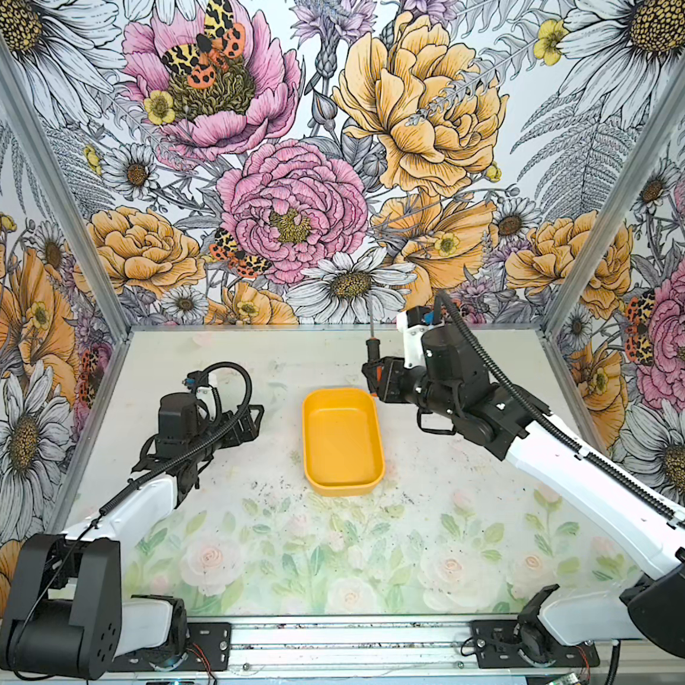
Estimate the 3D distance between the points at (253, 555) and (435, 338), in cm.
56.0
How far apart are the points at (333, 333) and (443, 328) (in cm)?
69.5
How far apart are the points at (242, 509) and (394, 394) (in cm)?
43.7
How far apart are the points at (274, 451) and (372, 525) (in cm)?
26.5
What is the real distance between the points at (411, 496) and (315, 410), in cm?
28.5
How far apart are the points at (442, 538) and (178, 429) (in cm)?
54.8
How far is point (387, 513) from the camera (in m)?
0.906
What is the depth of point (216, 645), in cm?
75.1
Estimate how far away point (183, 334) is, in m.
1.238
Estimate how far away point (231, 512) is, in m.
0.908
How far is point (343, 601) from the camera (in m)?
0.804
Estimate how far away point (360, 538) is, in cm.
87.5
